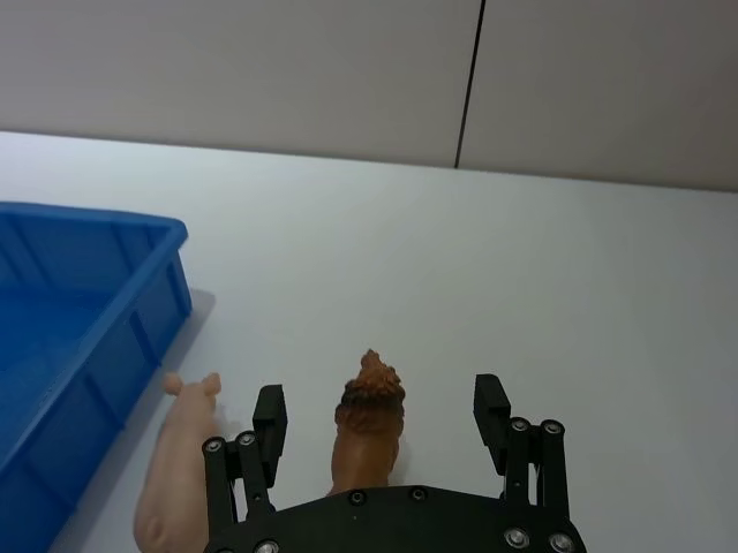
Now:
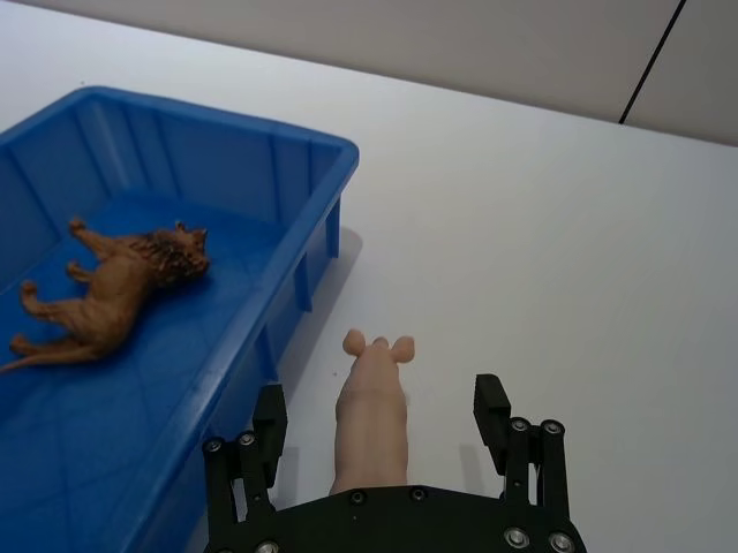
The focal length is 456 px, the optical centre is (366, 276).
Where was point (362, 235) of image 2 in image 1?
[215, 294]
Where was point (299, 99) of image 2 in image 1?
[169, 181]
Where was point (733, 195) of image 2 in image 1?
[538, 216]
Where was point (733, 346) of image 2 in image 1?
[523, 339]
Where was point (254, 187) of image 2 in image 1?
[109, 266]
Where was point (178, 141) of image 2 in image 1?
[34, 236]
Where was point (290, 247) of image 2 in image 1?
[111, 313]
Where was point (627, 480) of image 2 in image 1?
[423, 462]
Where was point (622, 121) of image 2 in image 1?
[456, 166]
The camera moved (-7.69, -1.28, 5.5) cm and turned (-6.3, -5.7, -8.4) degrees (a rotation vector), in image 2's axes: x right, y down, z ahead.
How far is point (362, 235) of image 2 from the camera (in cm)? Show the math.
Same point in image 1: (215, 294)
Lens distortion: small
Without the rotation = (215, 294) rotated by (6.3, 5.7, 8.4) degrees = (266, 226)
Shift in x = 266 − 362 = -96 px
Pixels from centre = 266 − 366 = -100 px
Depth = (focal length × move right − pixels from centre × move ahead) ÷ shift = (456 × (-7.69) − (-100) × 5.5) ÷ (-96) = (-3506.64 − (-550)) ÷ (-96) = -2956.64 ÷ (-96) = 30.8 cm
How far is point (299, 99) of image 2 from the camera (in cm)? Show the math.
Same point in image 1: (169, 181)
Lens distortion: small
Without the rotation = (169, 181) rotated by (6.3, 5.7, 8.4) degrees = (235, 107)
Shift in x = 235 − 299 = -64 px
Pixels from centre = 235 − 366 = -131 px
Depth = (focal length × move right − pixels from centre × move ahead) ÷ shift = (456 × (-7.69) − (-131) × 5.5) ÷ (-64) = (-3506.64 − (-720.5)) ÷ (-64) = -2786.14 ÷ (-64) = 43.5 cm
